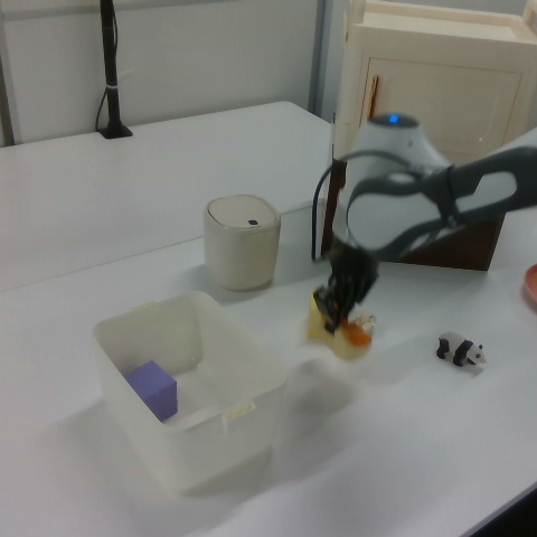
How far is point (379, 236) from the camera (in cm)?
77.9
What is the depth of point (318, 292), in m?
0.98
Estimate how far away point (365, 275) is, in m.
0.97
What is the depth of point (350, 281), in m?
1.00
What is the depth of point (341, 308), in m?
1.02
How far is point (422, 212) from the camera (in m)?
0.74
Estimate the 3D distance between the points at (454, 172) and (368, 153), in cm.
17.5
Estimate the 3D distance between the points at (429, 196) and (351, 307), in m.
0.35
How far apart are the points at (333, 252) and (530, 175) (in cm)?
36.2
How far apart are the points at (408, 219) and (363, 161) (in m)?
0.15
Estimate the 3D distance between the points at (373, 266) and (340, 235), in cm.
7.1
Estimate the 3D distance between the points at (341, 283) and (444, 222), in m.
0.28
